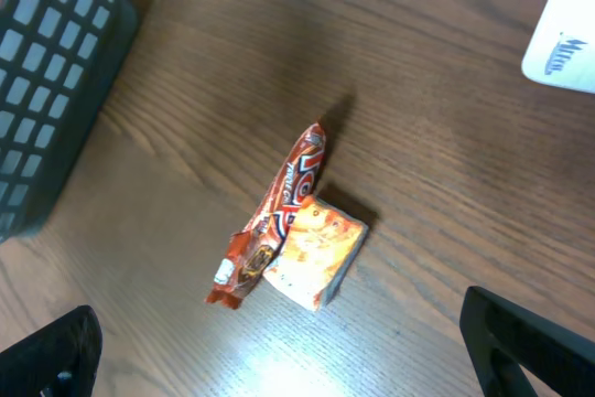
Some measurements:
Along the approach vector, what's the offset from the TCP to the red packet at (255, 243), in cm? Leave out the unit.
17.5
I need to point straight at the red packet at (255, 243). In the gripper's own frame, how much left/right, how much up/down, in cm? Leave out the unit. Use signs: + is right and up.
[-1.3, -8.3]
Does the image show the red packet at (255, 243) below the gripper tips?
No
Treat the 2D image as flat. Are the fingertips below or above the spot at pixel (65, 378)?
Above
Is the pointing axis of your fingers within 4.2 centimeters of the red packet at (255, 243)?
No
